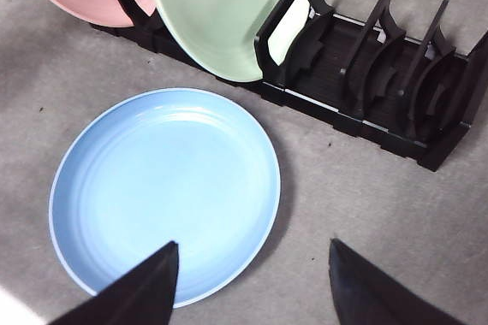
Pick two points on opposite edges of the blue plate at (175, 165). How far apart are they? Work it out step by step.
Physical span ~ 19.7 cm
Edges: (55, 177), (275, 212)
Span in pixels = sqrt((275 - 55)**2 + (212 - 177)**2) = 223 px
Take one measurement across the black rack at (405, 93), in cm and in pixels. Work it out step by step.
Physical span ~ 17.9 cm
Edges: (275, 6), (483, 95)
Span in pixels = sqrt((483 - 275)**2 + (95 - 6)**2) = 226 px
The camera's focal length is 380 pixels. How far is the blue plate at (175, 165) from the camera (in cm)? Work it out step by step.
Depth = focal length * physical span / span in pixels = 380 * 19.7 / 223 = 33.6 cm
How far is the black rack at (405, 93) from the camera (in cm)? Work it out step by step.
Depth = focal length * physical span / span in pixels = 380 * 17.9 / 226 = 30.1 cm
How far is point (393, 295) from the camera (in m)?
0.085
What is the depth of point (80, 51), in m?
0.442
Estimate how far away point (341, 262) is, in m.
0.103
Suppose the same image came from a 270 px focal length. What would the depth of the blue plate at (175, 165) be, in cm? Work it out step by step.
Depth = focal length * physical span / span in pixels = 270 * 19.7 / 223 = 23.9 cm
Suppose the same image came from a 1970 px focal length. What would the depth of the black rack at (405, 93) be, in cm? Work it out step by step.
Depth = focal length * physical span / span in pixels = 1970 * 17.9 / 226 = 156.0 cm
